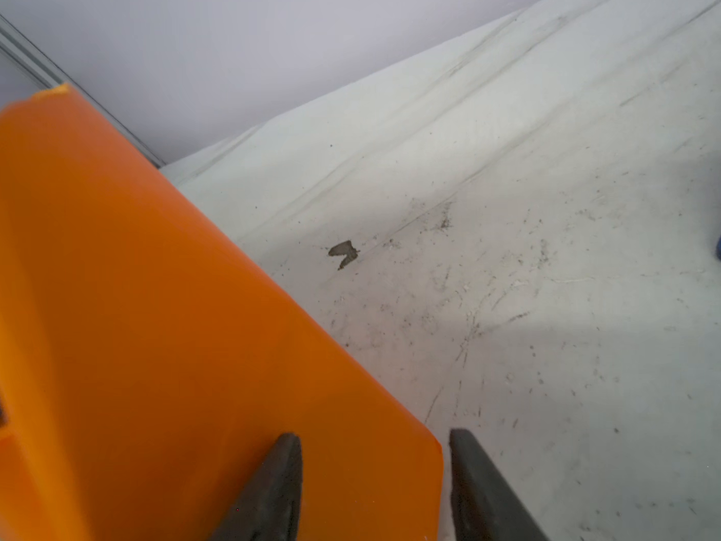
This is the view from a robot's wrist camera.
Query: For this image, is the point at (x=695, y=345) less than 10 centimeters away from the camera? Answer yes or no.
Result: No
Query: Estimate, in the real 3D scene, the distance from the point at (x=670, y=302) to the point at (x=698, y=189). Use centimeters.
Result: 7 centimeters or so.
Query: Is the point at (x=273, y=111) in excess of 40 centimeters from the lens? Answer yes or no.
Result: Yes
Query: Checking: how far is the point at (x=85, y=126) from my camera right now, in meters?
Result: Approximately 0.07 meters.
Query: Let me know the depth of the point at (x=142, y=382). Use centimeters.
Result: Approximately 7 centimeters.
